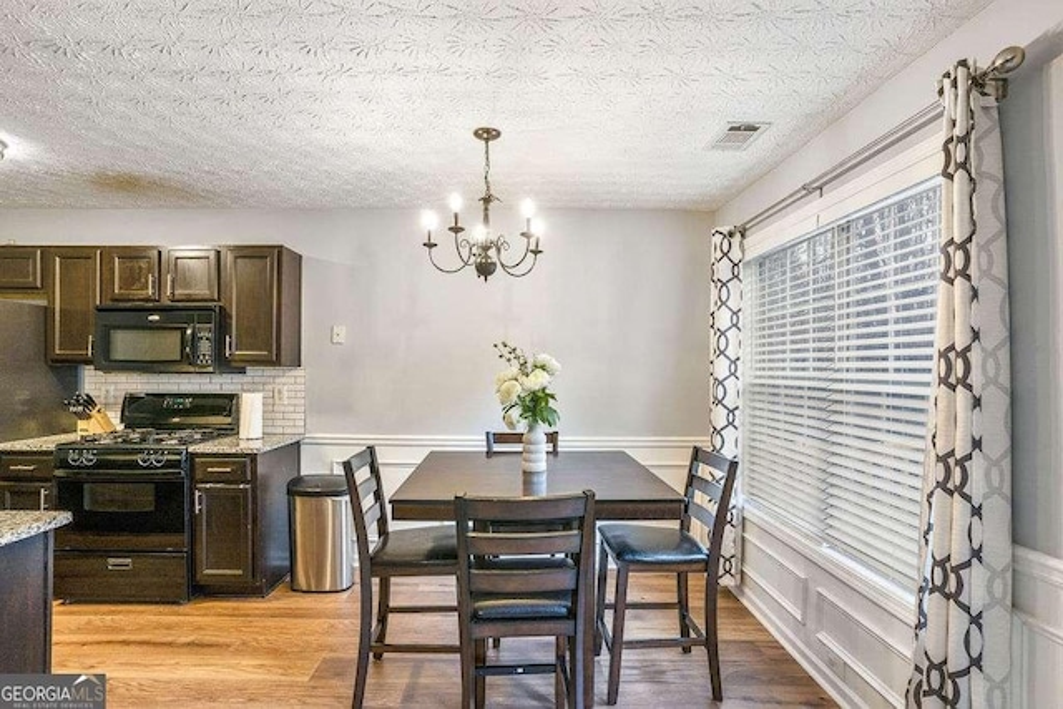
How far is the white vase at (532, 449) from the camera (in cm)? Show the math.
Edges: (534, 424), (534, 474)
True span ≈ 22.2 cm
Span in the image = 474 - 424 = 50 px
Focal length ≈ 650 px
Depth = focal length * true span / span in the image = 650 * 22.2 / 50 = 288.6 cm
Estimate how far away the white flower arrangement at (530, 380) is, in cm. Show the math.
Edges: (512, 344), (512, 429)
True span ≈ 36.0 cm
Span in the image = 429 - 344 = 85 px
Depth = focal length * true span / span in the image = 650 * 36.0 / 85 = 275.3 cm
